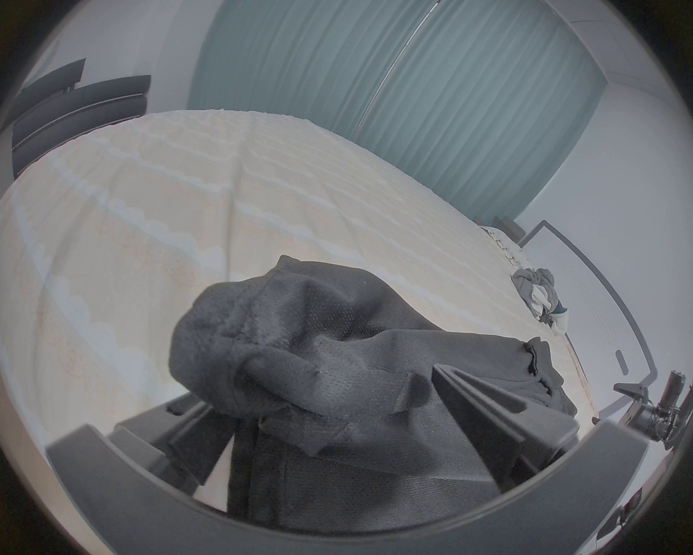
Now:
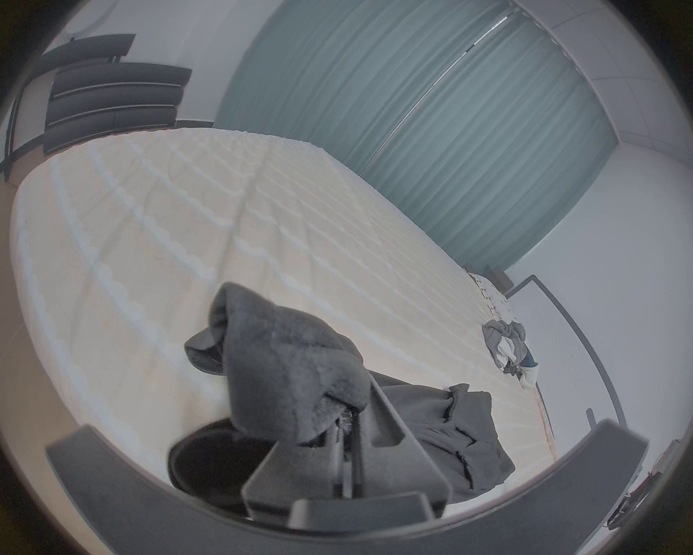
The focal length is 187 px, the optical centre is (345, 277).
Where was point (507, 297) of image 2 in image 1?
[521, 246]
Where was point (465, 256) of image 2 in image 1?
[472, 209]
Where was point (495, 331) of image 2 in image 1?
[525, 280]
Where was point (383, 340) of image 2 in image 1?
[449, 304]
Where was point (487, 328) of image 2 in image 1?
[516, 278]
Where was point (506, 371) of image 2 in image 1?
[541, 319]
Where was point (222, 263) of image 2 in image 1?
[227, 238]
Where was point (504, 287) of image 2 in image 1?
[516, 236]
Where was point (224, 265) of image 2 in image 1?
[230, 240]
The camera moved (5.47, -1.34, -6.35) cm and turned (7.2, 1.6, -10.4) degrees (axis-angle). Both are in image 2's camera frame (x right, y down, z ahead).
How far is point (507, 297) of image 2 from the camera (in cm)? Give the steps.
Same point in image 1: (521, 246)
Lens distortion: too large to triangulate
Estimated depth ≈ 137.7 cm
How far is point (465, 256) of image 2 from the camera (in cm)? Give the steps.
Same point in image 1: (472, 209)
Lens distortion: too large to triangulate
Estimated depth ≈ 163.5 cm
